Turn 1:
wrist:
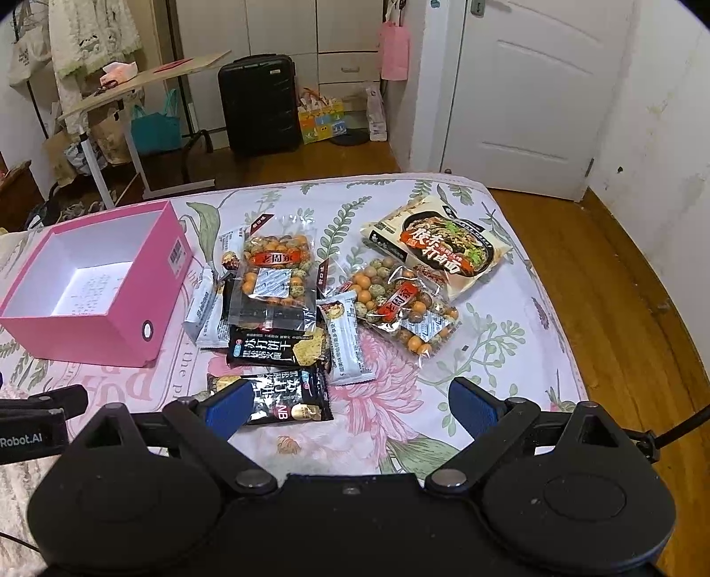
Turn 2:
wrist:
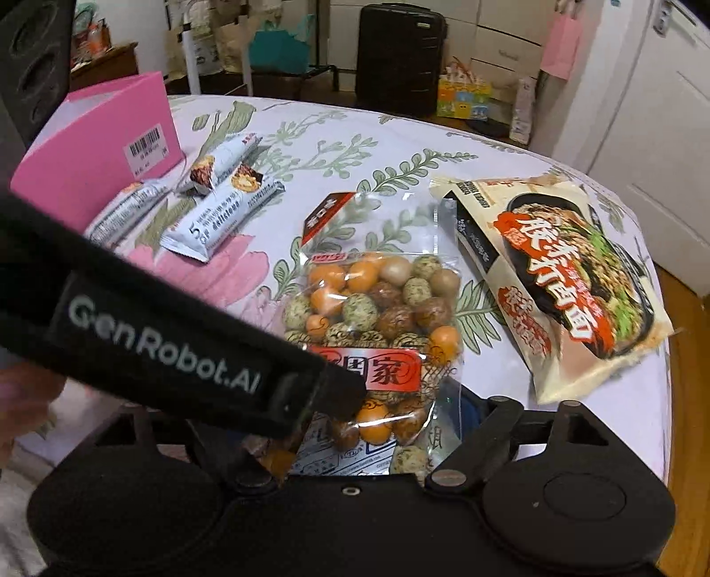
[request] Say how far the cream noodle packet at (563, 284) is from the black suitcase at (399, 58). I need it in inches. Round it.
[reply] 57
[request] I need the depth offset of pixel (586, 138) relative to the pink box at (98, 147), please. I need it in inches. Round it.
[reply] 23
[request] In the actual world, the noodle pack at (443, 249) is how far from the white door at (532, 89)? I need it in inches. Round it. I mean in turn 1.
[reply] 47
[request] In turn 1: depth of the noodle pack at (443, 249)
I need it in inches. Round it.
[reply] 16
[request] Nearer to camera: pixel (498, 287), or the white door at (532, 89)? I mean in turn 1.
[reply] pixel (498, 287)
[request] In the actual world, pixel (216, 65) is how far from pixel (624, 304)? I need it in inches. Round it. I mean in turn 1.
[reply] 88
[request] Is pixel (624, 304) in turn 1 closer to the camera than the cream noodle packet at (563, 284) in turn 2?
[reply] No.
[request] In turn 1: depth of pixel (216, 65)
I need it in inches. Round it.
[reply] 50
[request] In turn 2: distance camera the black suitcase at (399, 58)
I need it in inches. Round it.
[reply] 44
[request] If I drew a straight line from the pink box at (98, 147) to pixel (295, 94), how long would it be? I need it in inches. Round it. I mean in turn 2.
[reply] 52
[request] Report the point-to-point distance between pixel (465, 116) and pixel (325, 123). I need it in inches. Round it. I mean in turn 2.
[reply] 54
